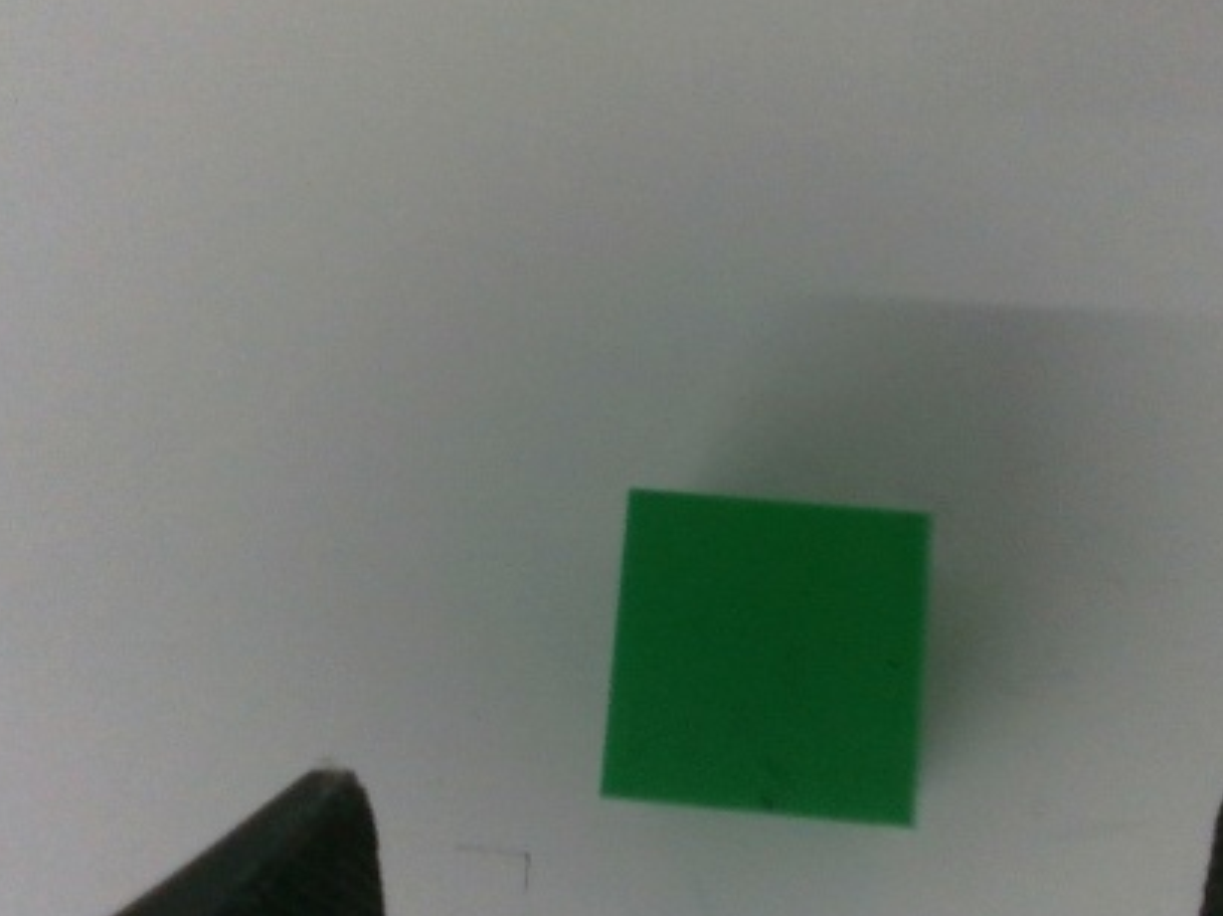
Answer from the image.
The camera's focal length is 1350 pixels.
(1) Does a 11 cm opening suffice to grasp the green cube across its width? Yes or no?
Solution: Yes.
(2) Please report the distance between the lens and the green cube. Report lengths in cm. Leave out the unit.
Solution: 21
